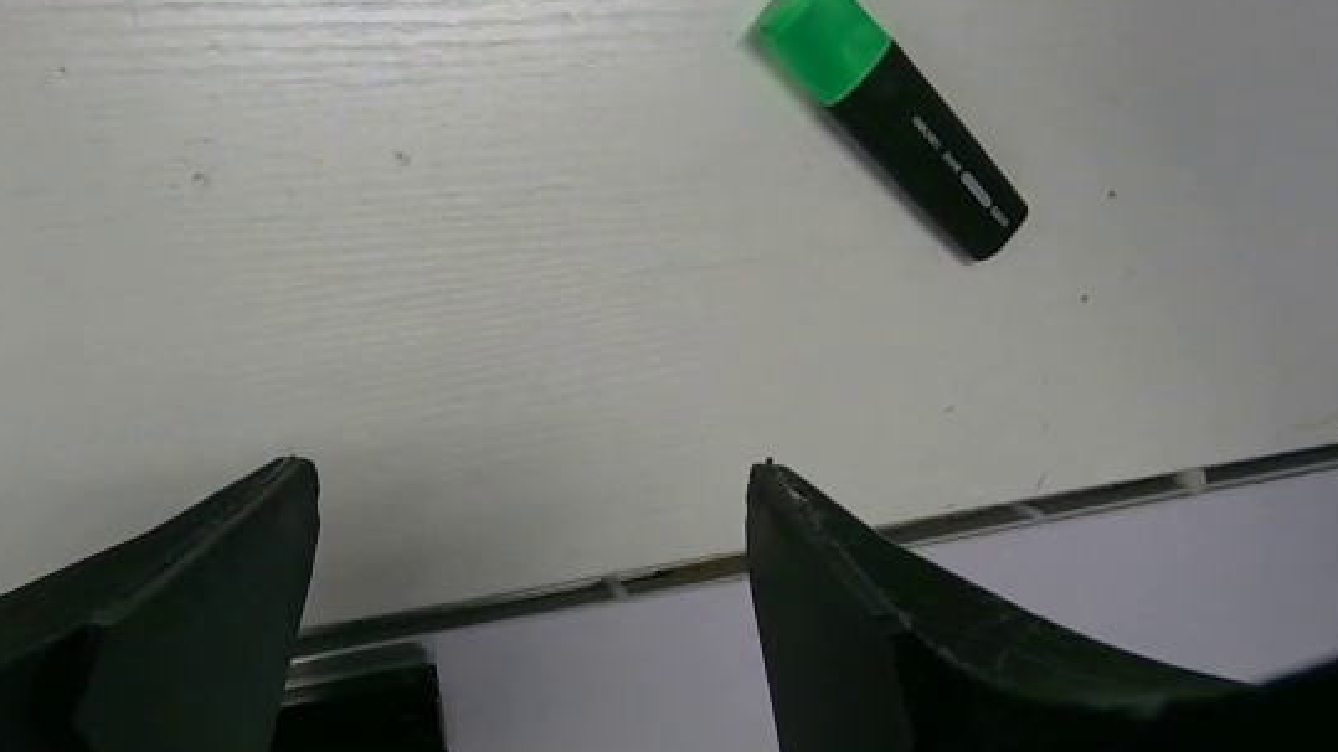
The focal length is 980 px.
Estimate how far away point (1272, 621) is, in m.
0.36
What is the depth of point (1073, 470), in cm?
33.6
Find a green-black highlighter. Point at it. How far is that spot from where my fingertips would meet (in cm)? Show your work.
Where the fingertips would meet: at (526, 484), depth ≈ 14.9 cm
Green-black highlighter: at (820, 35), depth ≈ 27.3 cm
Forward = object depth − fingertip depth = 27.3 − 14.9 = 12.4 cm
Right of the fingertips ≈ 7.8 cm
Down from the fingertips ≈ -11.2 cm
Total distance = √(forward² + right² + down²) = √(12.4² + 7.8² + (-11.2)²) = 18.4 cm
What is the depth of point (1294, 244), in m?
0.34
